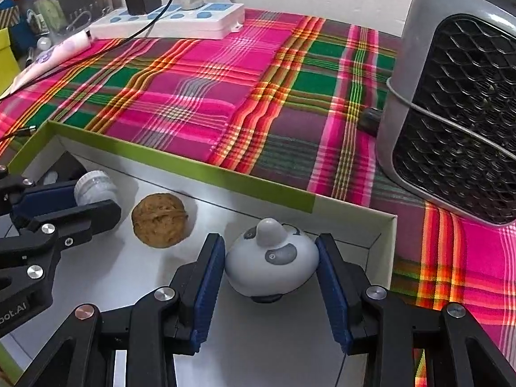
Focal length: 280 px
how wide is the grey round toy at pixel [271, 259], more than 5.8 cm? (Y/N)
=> N.
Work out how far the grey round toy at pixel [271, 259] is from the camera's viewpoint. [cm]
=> About 10.5 cm.
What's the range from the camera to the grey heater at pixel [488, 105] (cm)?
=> About 9.1 cm.
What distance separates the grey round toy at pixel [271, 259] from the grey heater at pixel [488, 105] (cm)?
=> About 11.7 cm.
